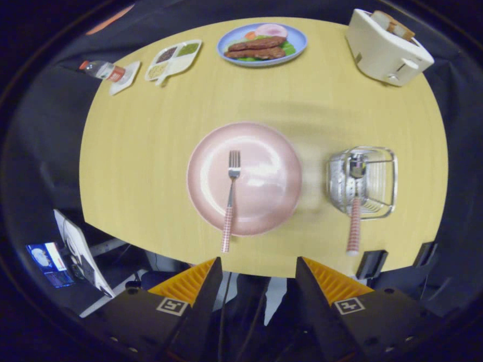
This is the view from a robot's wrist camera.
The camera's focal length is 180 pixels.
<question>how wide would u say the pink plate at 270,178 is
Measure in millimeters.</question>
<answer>~194 millimeters</answer>
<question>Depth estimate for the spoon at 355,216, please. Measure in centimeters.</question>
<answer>~17.8 centimeters</answer>
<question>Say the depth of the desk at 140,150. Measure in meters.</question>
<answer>~0.312 meters</answer>
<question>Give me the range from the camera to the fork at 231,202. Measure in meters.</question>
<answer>~0.287 meters</answer>
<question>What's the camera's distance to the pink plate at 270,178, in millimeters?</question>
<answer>~288 millimeters</answer>
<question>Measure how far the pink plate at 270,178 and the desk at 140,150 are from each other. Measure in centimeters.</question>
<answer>~29.8 centimeters</answer>
